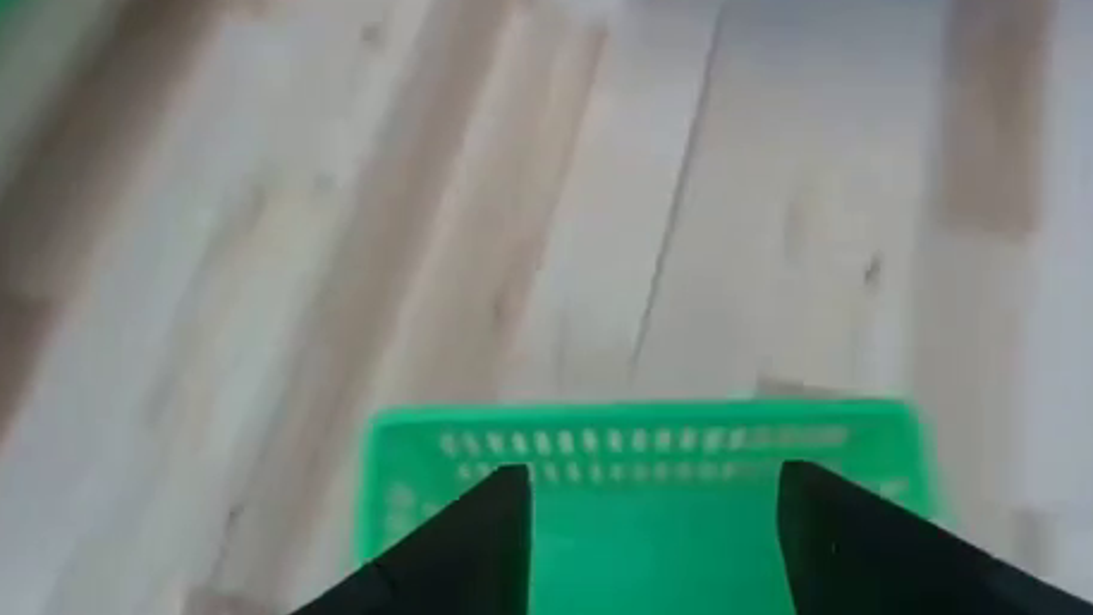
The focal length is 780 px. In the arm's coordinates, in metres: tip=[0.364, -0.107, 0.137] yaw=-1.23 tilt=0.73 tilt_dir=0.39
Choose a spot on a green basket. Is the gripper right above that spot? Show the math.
Green basket: at (644, 573)
Where the gripper would land: (637, 592)
Error right in the picture: about 0.002 m
Error up in the picture: about 0.006 m
Picture right, in the arm's axes = (cos(yaw), sin(yaw)) = (cos(-1.23), sin(-1.23)) = (0.334, -0.942)
Picture up, in the arm's axes = (-sin(yaw), cos(yaw)) = (0.942, 0.334)
Move = error right * picture right + error up * picture up = 0.002 * (0.334, -0.942) + 0.006 * (0.942, 0.334) = (0.006, 0.000) m
Goal = tip + move = (0.364, -0.107) + (0.006, 0.000) = (0.370, -0.107) m
Distance to move = sqrt(0.006^2 + 0.000^2) = 0.006 m
Lined up (within 0.02 m)? 0.006 < 0.02, so yes
